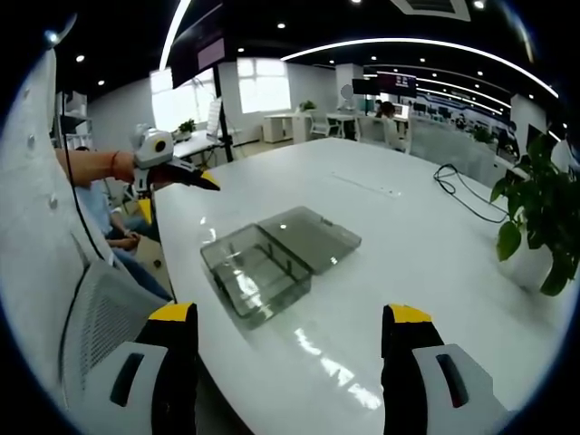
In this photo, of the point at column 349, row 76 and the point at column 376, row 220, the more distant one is the point at column 349, row 76.
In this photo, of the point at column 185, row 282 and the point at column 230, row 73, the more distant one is the point at column 230, row 73.
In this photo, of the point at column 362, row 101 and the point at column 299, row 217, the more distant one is the point at column 362, row 101.
